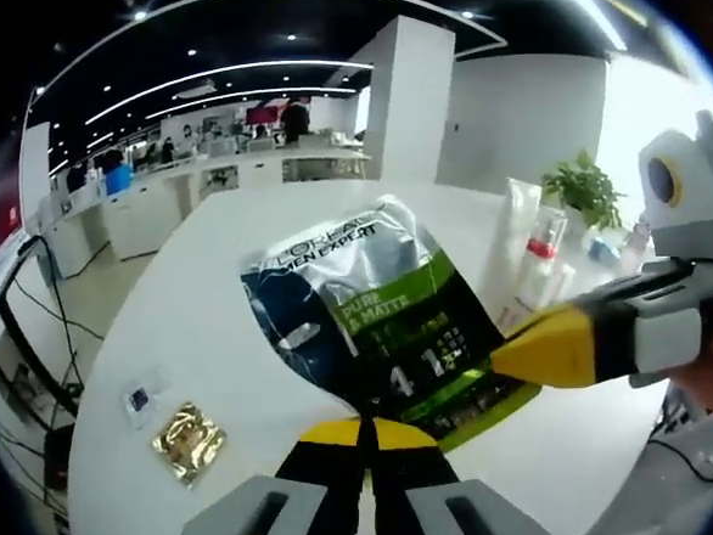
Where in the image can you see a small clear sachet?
(140, 396)

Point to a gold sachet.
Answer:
(189,440)

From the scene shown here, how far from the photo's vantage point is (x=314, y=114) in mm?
4555

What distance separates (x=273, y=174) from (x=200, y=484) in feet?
7.44

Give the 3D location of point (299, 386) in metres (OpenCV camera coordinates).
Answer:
(-0.053, 0.107, 0.214)

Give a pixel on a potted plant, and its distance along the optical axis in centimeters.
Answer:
(578, 191), 66.4 centimeters

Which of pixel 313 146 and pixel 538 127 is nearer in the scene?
pixel 538 127

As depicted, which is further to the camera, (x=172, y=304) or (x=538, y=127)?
(x=538, y=127)

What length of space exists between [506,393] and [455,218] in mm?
657

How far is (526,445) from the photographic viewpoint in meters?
0.15

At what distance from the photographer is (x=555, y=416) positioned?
17.2 cm

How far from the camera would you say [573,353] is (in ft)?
0.21

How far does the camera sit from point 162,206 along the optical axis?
1.94 meters

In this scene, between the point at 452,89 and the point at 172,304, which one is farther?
the point at 452,89

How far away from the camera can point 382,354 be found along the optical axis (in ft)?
0.41

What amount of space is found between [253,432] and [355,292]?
15.0cm

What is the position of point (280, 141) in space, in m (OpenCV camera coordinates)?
(-1.138, -1.903, 3.402)

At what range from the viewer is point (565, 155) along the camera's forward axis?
62.10 inches

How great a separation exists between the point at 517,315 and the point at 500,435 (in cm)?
11.7

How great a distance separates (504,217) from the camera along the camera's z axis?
19.1 centimetres
